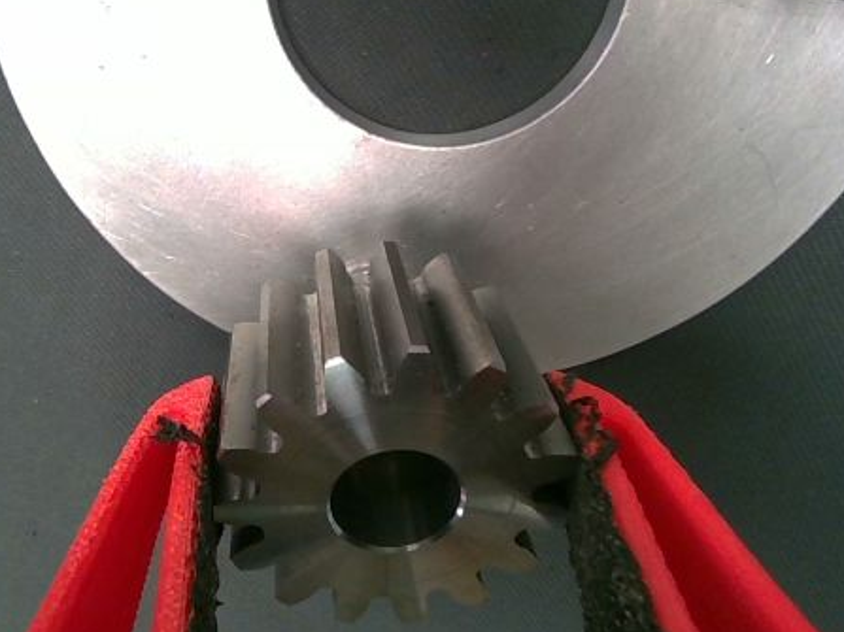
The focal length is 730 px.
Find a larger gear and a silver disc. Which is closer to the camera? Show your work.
Larger gear: pixel (384, 463), depth ≈ 8.7 cm
Silver disc: pixel (157, 125), depth ≈ 11.6 cm
Compare the depths: 8.7 < 11.6
Answer: larger gear
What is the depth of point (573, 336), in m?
0.127
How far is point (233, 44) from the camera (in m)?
0.111
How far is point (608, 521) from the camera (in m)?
0.072
